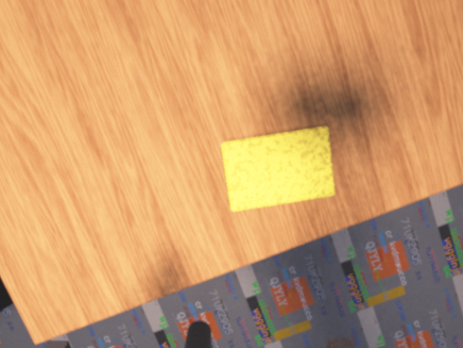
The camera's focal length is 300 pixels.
pointing line of jaws within 30 millimetres of the sponge

No.

Is pixel (x=183, y=176) positioned to the left or right of the gripper in this frame? Use a full sentence.

Compared with the jaws, pixel (x=183, y=176) is off to the left.

How far ahead along the tool axis is the sponge from the TCP? Use a full sentence.

The along-axis distance from the fingertips to the sponge works out to 149 millimetres.

is pixel (x=45, y=320) on the gripper's right side

No.

My fingers vs pixel (x=252, y=159): how far apart, left to right? Use a full sentence.

For the fingers to line up with pixel (x=252, y=159), the hand should shift 35 millimetres right.

Given the gripper's current pointing direction, how far ahead of the fingertips is pixel (x=183, y=176)? Use a full sentence.

Looking down the gripper's axis, the fingertips are behind pixel (x=183, y=176) by 170 millimetres.

How far forward along the approach axis does pixel (x=252, y=159) sit relative to the gripper's fingertips? Use a full sentence.

Depth-wise, along the approach, pixel (x=252, y=159) lies in front of the fingers by 152 millimetres.

